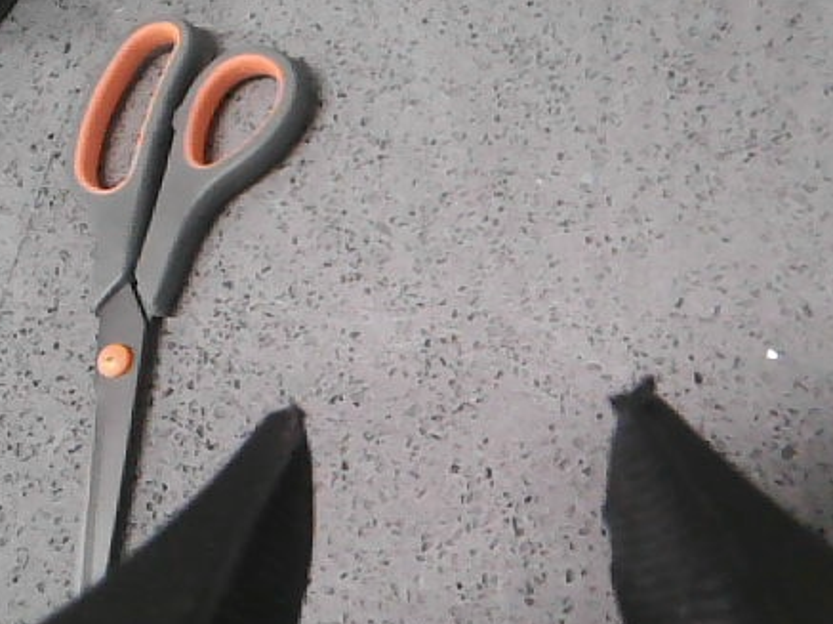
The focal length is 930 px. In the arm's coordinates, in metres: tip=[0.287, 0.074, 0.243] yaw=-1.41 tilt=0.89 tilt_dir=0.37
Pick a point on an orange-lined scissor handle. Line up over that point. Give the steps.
Orange-lined scissor handle: at (149, 41)
Going straight down, the gripper lands at: (603, 595)
Offset right in the picture ≈ -0.135 m
Offset up in the picture ≈ 0.184 m
Picture right, in the arm's axes = (cos(yaw), sin(yaw)) = (cos(-1.41), sin(-1.41)) = (0.160, -0.987)
Picture up, in the arm's axes = (-sin(yaw), cos(yaw)) = (0.987, 0.160)
Move = offset right × picture right + offset up × picture up = -0.135 × (0.160, -0.987) + 0.184 × (0.987, 0.160) = (0.160, 0.163) m
Goal = tip + move = (0.287, 0.074) + (0.160, 0.163) = (0.447, 0.237) m
Length of the move = √(0.160² + 0.163²) = 0.228 m
Lined up before moving (within 0.02 m)? 0.228 ≥ 0.02, so no
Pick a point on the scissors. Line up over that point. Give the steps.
Scissors: at (149, 218)
Going straight down, the gripper lands at: (603, 595)
Offset right in the picture ≈ -0.128 m
Offset up in the picture ≈ 0.116 m
Picture right, in the arm's axes = (cos(yaw), sin(yaw)) = (cos(-1.41), sin(-1.41)) = (0.160, -0.987)
Picture up, in the arm's axes = (-sin(yaw), cos(yaw)) = (0.987, 0.160)
Move = offset right × picture right + offset up × picture up = -0.128 × (0.160, -0.987) + 0.116 × (0.987, 0.160) = (0.094, 0.145) m
Goal = tip + move = (0.287, 0.074) + (0.094, 0.145) = (0.381, 0.219) m
Length of the move = √(0.094² + 0.145²) = 0.173 m
Lined up before moving (within 0.02 m)? 0.173 ≥ 0.02, so no
